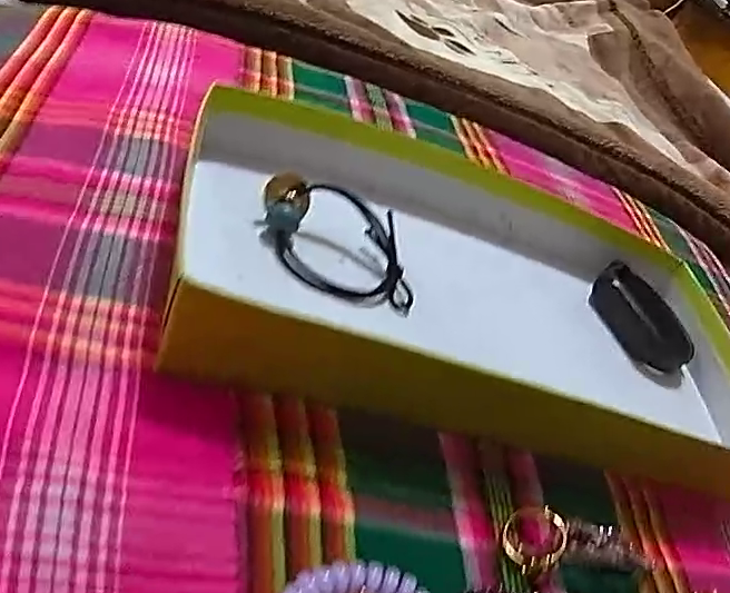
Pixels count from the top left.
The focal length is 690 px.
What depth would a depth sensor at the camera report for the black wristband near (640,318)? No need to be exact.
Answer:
32 cm
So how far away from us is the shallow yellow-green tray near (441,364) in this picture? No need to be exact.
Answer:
20 cm
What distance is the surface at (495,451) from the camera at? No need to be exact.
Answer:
23 cm
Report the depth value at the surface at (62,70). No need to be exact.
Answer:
31 cm
